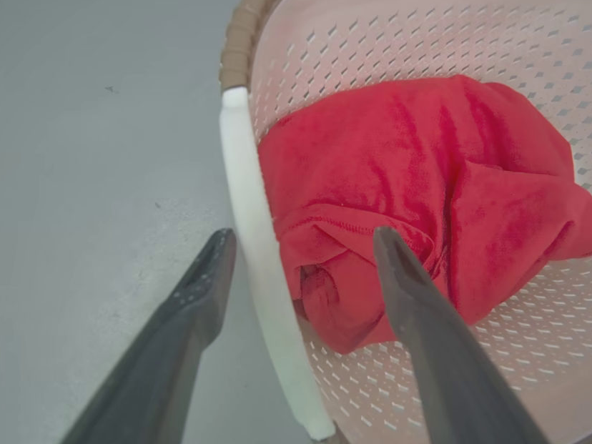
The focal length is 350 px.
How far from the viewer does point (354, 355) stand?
0.250 meters

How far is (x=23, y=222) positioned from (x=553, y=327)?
0.394 meters

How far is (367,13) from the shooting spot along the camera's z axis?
0.198 meters

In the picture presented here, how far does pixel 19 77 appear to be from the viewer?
0.900ft

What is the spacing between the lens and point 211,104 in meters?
0.298

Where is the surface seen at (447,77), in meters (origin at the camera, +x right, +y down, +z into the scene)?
(0.119, -0.114, 0.267)

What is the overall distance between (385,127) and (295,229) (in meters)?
0.100

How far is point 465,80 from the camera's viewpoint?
0.264 metres

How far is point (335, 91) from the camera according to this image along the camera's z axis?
0.836 ft

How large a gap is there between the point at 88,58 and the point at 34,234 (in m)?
0.145

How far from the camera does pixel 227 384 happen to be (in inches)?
10.40

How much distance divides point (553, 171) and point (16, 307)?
0.411 metres

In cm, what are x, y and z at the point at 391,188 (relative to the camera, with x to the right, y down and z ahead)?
(6.8, -2.4, 24.5)

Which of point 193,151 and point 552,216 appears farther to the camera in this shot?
point 193,151

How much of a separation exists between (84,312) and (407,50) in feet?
0.995

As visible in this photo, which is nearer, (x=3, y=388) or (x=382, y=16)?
(x=382, y=16)

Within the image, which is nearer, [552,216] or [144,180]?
[552,216]

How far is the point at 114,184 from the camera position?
0.281m

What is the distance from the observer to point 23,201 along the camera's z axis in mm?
269

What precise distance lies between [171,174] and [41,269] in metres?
0.118

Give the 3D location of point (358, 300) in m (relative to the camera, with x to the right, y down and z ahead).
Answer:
(0.044, 0.055, 0.244)
